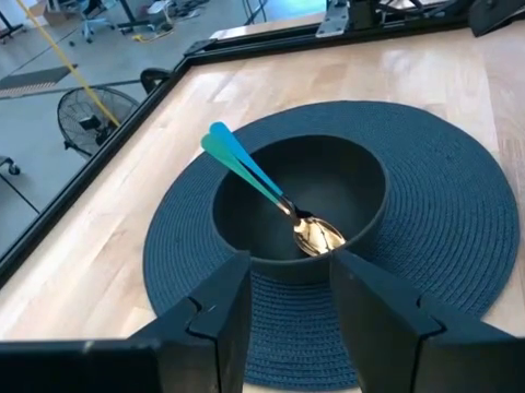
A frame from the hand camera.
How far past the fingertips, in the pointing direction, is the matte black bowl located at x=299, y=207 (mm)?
229mm
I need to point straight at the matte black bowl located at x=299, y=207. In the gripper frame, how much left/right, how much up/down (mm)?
32mm to the right and 71mm down
